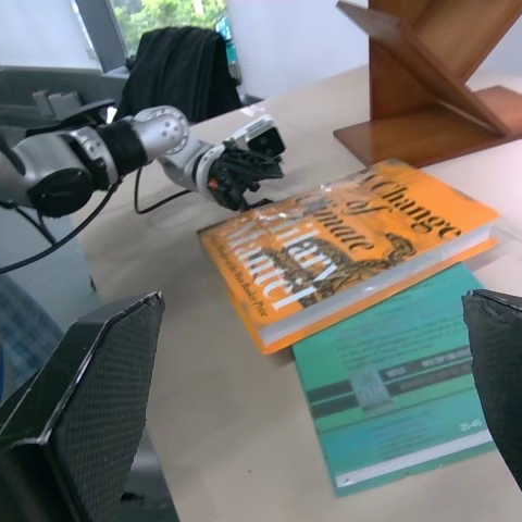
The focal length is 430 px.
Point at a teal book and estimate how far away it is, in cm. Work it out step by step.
Pixel: (385, 375)
Edge pixels: (381, 302), (432, 469)
Size in pixels = √((432 - 381)² + (469 - 302)²) = 175 px
Real size ≈ 12.4 cm
Depth = focal length · real size / size in pixels = 430 · 12.4 / 175 = 30.5 cm
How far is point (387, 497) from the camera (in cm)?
25.5
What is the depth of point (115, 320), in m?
0.078
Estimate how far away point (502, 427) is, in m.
0.082
